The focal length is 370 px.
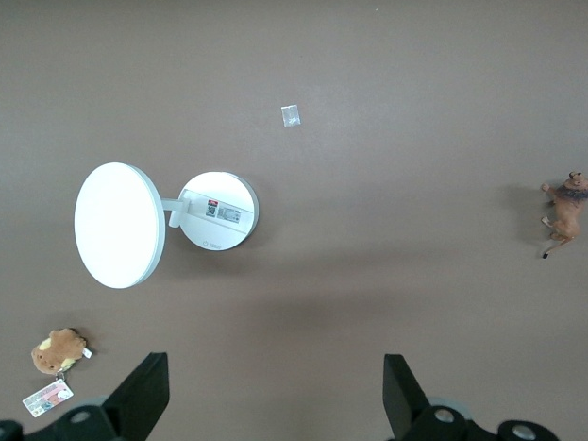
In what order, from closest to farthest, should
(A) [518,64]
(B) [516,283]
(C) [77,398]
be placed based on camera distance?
(A) [518,64], (B) [516,283], (C) [77,398]

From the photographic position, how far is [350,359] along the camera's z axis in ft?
1.916

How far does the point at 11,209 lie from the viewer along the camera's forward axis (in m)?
0.598

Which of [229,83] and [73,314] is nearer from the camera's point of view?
[229,83]

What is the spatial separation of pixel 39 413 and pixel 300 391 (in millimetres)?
458

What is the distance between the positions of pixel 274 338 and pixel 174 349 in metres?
0.169

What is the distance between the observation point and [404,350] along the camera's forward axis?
1.887 ft

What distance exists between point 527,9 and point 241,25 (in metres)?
0.404

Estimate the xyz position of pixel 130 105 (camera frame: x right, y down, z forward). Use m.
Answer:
(-0.250, -0.176, 0.563)

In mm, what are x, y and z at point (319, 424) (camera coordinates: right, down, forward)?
(43, 340, 602)

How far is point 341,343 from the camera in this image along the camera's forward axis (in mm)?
582

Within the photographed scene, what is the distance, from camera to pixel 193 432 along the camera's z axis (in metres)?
0.621

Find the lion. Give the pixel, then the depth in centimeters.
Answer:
[567,208], 49.2 centimeters

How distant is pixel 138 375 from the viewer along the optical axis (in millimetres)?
129

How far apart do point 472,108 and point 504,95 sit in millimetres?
48

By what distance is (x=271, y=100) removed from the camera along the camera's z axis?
21.49 inches

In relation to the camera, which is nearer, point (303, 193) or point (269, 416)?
point (303, 193)

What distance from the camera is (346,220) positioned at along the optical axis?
1.833ft

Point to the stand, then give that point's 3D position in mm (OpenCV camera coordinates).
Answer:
(218, 211), at (-112, -14, 544)
